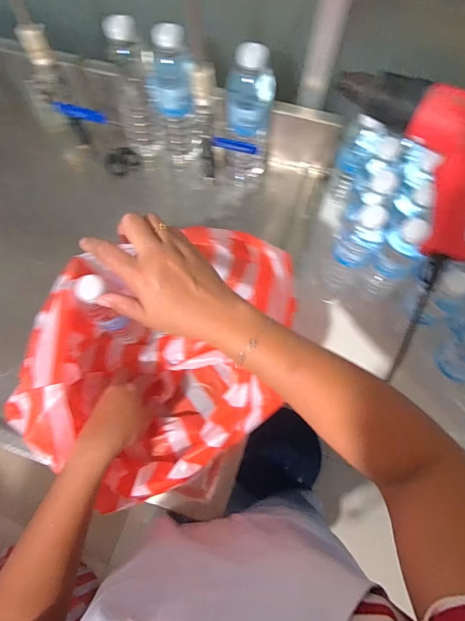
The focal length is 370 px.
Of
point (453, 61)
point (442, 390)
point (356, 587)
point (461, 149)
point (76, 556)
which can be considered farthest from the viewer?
point (453, 61)

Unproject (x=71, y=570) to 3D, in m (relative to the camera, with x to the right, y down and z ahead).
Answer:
(-0.168, 0.272, 0.362)

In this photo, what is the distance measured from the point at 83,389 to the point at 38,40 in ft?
1.63

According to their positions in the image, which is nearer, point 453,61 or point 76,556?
point 76,556

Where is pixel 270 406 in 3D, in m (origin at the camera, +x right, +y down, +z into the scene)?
(0.045, 0.114, 0.433)

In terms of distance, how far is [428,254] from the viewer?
476 mm

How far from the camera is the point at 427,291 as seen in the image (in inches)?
18.81

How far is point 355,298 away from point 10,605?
59.8 centimetres

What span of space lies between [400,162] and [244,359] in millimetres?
434

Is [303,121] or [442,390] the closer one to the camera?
[442,390]

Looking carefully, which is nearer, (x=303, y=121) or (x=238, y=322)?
(x=238, y=322)

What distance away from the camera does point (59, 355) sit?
1.357 feet

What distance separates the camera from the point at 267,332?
12.61 inches

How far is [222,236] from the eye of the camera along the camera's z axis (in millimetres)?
490

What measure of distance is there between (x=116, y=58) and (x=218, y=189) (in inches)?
9.80

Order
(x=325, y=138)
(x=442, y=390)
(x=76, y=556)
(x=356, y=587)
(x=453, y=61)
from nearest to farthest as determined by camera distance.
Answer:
(x=356, y=587) → (x=76, y=556) → (x=442, y=390) → (x=325, y=138) → (x=453, y=61)

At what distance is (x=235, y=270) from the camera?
549 mm

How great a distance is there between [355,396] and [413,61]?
28.83 inches

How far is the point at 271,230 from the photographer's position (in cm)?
71.9

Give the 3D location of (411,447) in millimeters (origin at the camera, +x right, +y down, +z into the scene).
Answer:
(137, 106, 285)

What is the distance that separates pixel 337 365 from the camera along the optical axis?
0.32 metres

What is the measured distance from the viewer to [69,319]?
0.44 metres

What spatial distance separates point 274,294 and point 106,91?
0.55 meters
